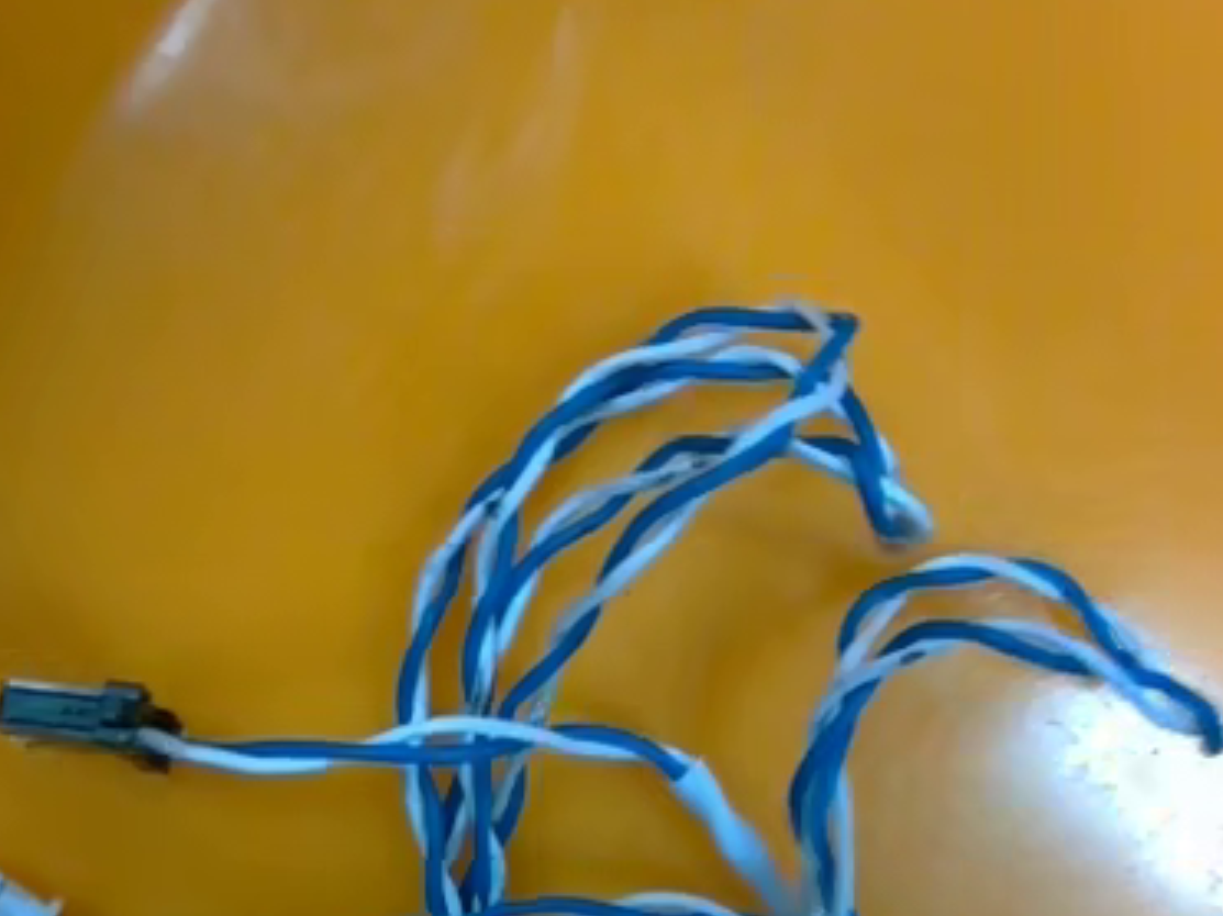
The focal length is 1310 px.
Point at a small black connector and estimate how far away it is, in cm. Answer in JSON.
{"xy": [120, 710], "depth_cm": 9.5}
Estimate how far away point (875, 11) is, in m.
0.092
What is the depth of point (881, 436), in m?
0.096
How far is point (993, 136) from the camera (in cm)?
9.3
